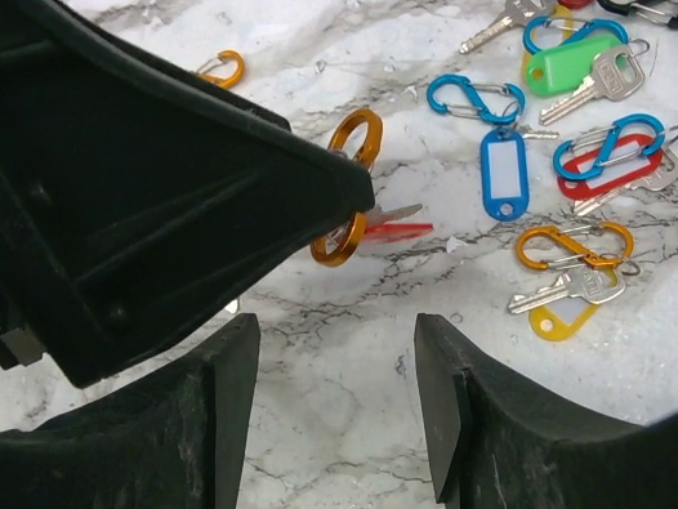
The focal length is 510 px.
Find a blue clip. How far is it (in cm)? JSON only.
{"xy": [478, 111], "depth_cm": 26.3}
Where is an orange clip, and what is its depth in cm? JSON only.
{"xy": [590, 258], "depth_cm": 23.3}
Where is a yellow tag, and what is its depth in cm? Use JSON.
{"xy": [558, 10], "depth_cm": 26.5}
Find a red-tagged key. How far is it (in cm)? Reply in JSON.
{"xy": [619, 174], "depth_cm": 24.0}
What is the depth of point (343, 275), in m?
0.267
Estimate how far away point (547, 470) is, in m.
0.051
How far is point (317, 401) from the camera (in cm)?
25.6
